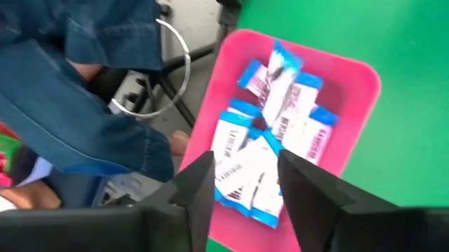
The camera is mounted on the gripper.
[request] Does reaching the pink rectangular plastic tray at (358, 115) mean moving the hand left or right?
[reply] right
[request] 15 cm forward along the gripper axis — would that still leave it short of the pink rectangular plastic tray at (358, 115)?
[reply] no
